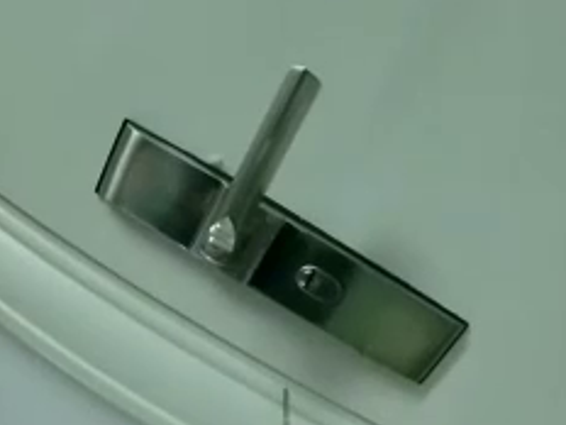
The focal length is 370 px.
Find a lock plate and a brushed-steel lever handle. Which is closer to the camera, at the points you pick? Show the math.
Lock plate: pixel (289, 260), depth ~ 28.4 cm
Brushed-steel lever handle: pixel (223, 233), depth ~ 23.0 cm
Depths: 23.0 < 28.4
Answer: brushed-steel lever handle
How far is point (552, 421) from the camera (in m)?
0.310
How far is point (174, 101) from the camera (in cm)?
26.9
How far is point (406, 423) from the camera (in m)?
0.325
